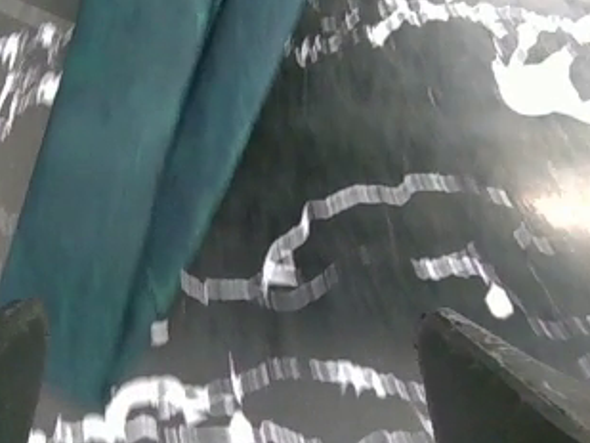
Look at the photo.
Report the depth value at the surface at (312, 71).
0.184 meters

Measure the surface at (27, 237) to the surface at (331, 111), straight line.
0.083 meters

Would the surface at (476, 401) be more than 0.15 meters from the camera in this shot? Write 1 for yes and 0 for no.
0

